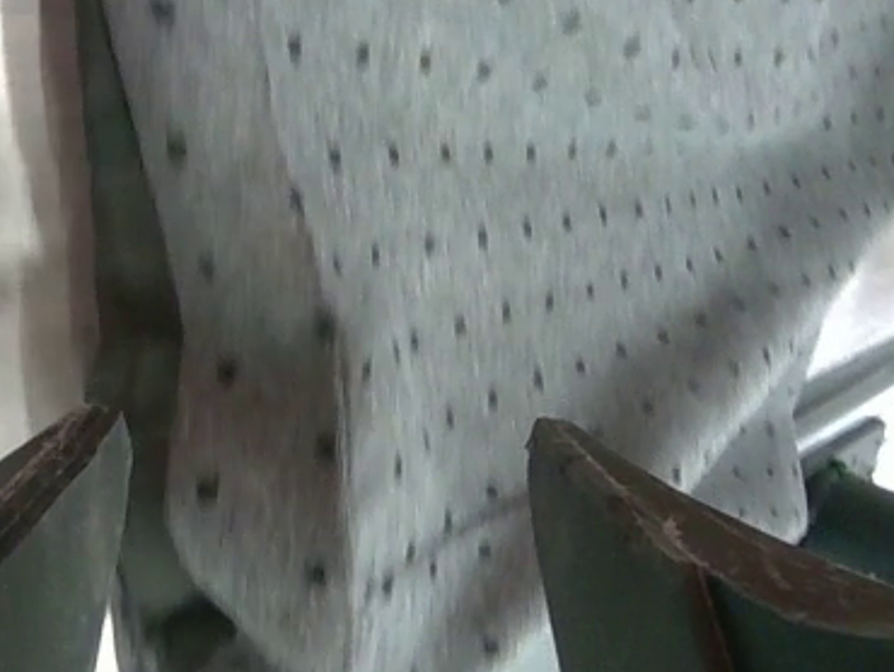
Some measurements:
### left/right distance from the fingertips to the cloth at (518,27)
Right by 4.2cm

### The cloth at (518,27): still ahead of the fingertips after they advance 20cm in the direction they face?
Nope

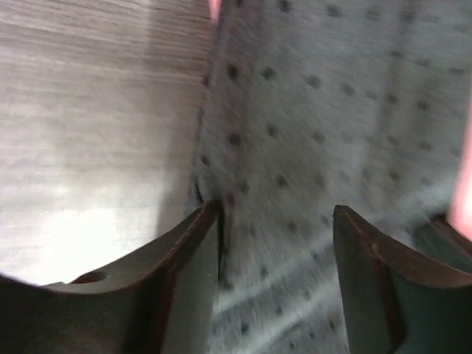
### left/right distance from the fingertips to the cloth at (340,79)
Right by 3.1cm

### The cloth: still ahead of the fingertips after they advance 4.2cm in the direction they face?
Yep

